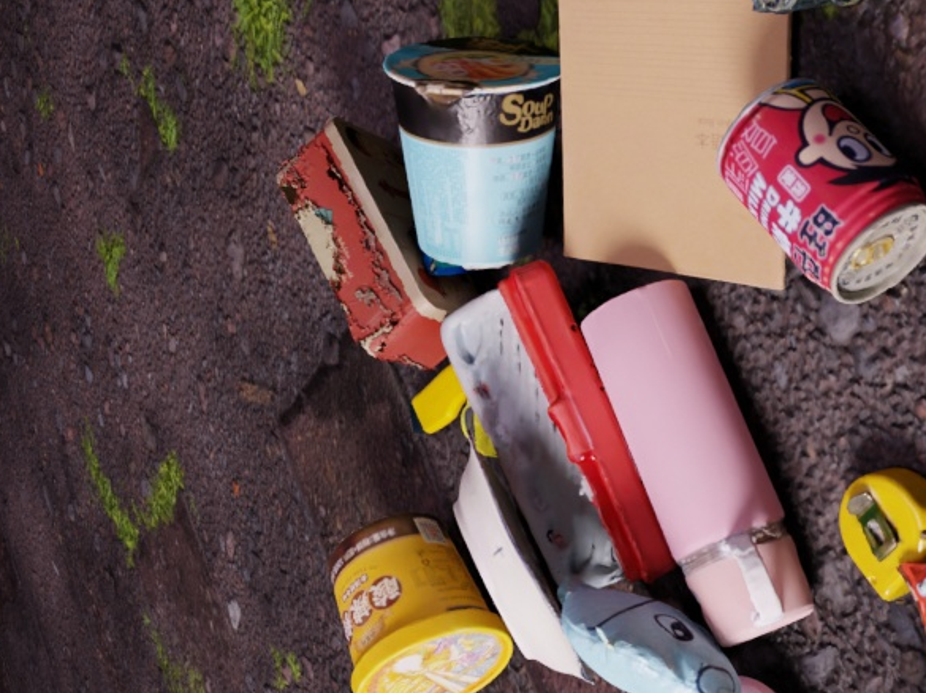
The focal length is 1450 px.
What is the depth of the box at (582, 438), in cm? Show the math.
Edge pixels: (520, 265), (656, 580)
Physical span across the view: about 21.1 cm
Span in pixels = sqrt((656 - 520)^2 + (580 - 265)^2) = 343 px
Depth = focal length * physical span / span in pixels = 1450 * 21.1 / 343 = 89.2 cm
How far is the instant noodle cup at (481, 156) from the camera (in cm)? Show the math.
Edge pixels: (471, 38), (471, 271)
Physical span across the view: about 14.3 cm
Span in pixels = 271 - 38 = 233 px
Depth = focal length * physical span / span in pixels = 1450 * 14.3 / 233 = 89.0 cm
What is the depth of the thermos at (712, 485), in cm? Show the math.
Edge pixels: (629, 291), (768, 633)
Physical span across the view: about 20.1 cm
Span in pixels = sqrt((768 - 629)^2 + (633 - 291)^2) = 369 px
Depth = focal length * physical span / span in pixels = 1450 * 20.1 / 369 = 79.0 cm
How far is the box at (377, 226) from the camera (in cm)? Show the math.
Edge pixels: (315, 134), (442, 363)
Physical span across the view: about 18.1 cm
Span in pixels = sqrt((442 - 315)^2 + (363 - 134)^2) = 262 px
Depth = focal length * physical span / span in pixels = 1450 * 18.1 / 262 = 100.2 cm
